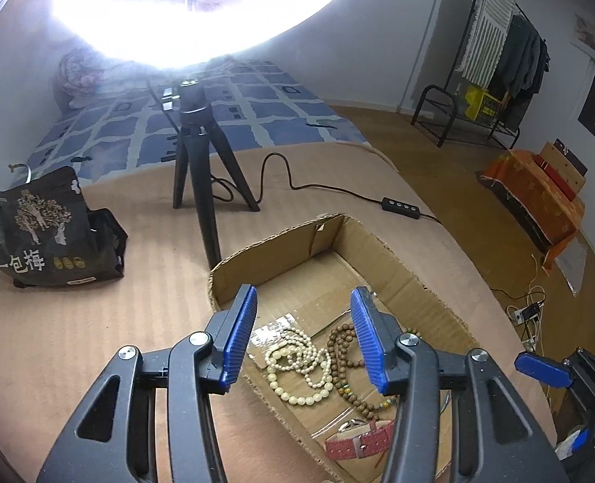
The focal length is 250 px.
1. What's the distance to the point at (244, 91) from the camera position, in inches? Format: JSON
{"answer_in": 27.9}
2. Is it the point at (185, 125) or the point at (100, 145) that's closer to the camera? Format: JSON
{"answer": "point at (185, 125)"}
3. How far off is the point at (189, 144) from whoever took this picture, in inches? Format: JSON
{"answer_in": 8.0}
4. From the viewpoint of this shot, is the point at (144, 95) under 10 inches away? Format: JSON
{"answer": false}
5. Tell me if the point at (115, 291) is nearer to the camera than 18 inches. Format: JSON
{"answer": true}
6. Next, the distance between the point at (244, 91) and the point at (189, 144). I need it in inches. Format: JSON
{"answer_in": 25.7}
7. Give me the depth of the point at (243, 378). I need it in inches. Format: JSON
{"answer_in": 8.0}
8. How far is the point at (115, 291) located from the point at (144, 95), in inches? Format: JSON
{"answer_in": 29.5}
